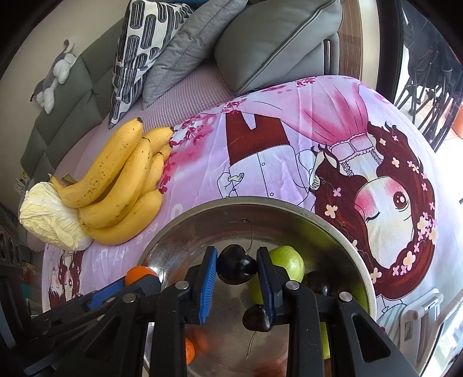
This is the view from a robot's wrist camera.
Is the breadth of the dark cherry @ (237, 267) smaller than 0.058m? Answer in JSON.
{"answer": true}
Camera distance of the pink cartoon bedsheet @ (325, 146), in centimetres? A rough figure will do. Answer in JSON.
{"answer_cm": 18}
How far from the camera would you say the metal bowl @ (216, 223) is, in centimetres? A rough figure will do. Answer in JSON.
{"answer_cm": 17}
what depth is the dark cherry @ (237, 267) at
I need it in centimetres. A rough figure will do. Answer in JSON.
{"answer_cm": 11}
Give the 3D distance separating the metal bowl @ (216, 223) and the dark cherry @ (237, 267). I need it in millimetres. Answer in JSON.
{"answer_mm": 70}
